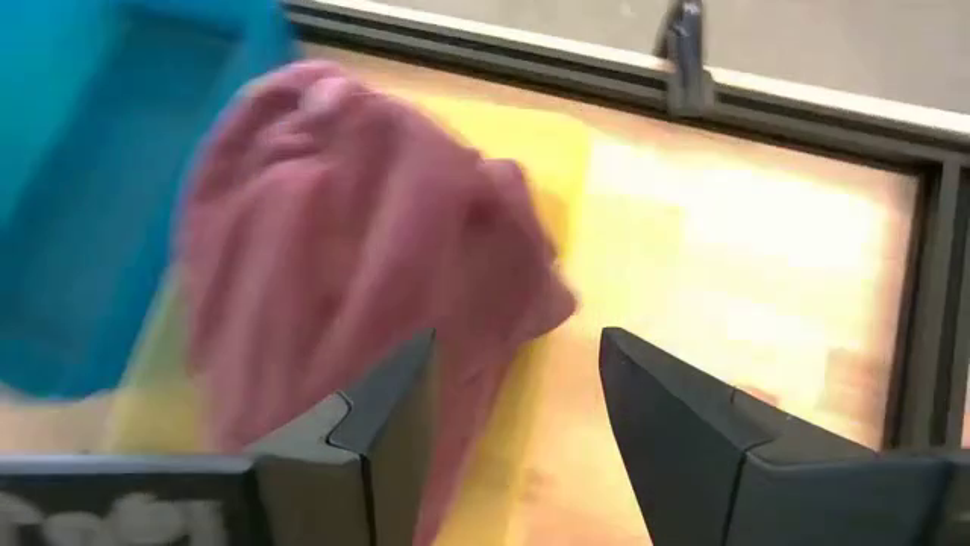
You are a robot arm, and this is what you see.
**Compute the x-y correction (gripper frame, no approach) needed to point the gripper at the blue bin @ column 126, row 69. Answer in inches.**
You'd move 11.6 inches left and 2.9 inches up.

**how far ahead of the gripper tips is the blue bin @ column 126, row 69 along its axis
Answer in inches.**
The blue bin @ column 126, row 69 is 12.7 inches ahead.

